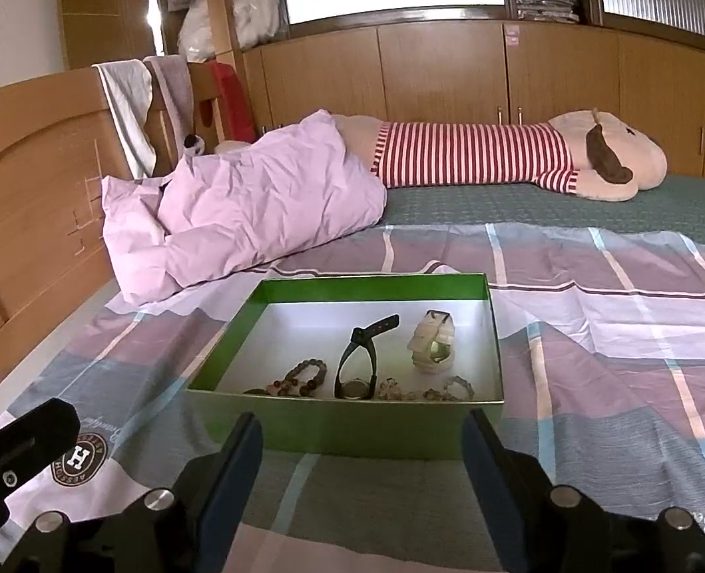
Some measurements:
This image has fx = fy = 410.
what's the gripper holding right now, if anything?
nothing

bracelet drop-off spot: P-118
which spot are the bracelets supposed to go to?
the bracelets go to spot P-118.

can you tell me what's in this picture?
an open green box with watches and bracelets in it sits on a plaid bedsheet, with a pink bundle of bedding and a plush dog in a striped shirt behind it.

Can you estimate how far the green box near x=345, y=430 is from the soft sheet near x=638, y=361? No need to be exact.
roughly 0.34 m

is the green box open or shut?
open, no lid on

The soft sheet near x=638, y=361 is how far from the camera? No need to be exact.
roughly 0.38 m

